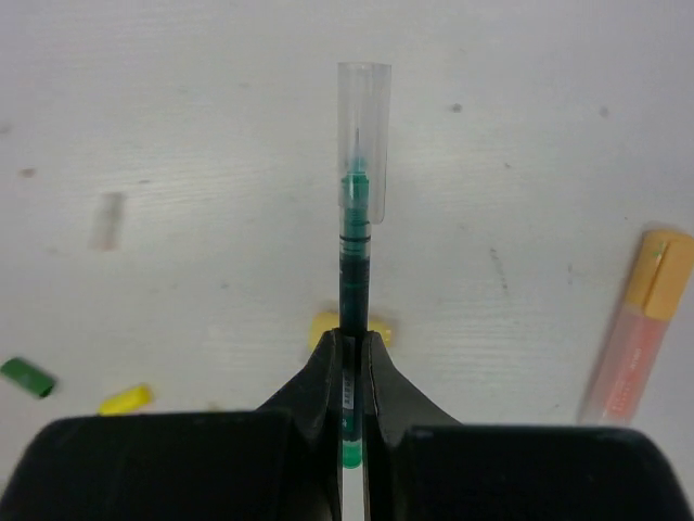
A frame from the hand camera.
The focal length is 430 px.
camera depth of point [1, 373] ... 26cm.
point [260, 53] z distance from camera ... 23cm.
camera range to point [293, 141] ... 23cm.
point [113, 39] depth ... 23cm.
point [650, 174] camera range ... 22cm.
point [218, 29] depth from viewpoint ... 23cm.
